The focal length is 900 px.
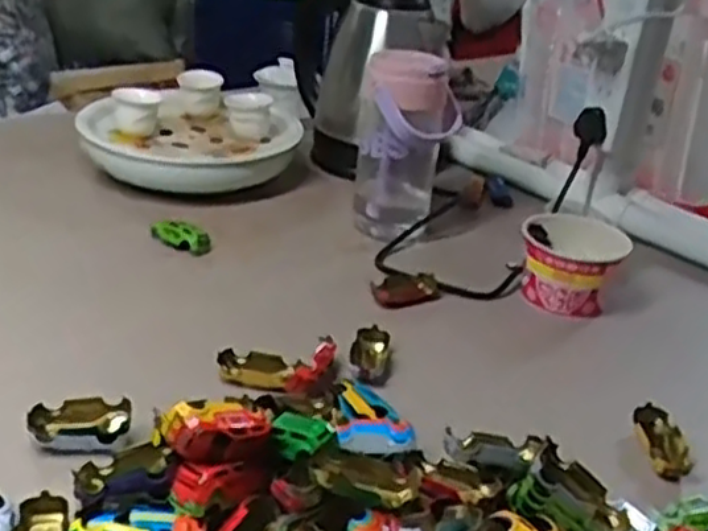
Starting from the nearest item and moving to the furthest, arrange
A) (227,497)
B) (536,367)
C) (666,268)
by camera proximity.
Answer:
(227,497)
(536,367)
(666,268)

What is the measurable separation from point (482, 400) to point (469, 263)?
239 millimetres

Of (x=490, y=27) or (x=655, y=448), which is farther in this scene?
(x=490, y=27)

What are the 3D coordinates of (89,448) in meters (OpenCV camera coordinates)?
(-0.171, 0.118, 0.580)

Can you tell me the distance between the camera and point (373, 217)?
0.933 m

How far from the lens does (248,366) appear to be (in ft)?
2.226

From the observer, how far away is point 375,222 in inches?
36.77

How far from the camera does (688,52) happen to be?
3.114ft

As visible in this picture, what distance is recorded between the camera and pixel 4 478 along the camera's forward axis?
21.88 inches

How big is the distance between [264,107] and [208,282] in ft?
0.897

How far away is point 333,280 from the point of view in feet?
2.719

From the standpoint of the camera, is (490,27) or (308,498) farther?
(490,27)

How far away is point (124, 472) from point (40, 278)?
1.102ft

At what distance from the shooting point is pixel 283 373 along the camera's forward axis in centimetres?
67.7

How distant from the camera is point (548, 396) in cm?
71.0

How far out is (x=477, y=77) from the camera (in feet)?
4.334

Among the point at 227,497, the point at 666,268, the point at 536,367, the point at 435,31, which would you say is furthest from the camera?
the point at 435,31

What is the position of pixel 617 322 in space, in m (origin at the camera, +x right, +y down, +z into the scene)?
(0.227, 0.049, 0.776)

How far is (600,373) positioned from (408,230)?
27.1 cm

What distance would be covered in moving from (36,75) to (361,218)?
1.592 m

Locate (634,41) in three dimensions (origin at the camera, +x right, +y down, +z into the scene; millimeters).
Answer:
(282, -225, 906)

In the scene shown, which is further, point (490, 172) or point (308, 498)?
point (490, 172)

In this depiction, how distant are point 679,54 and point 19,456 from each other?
0.758m
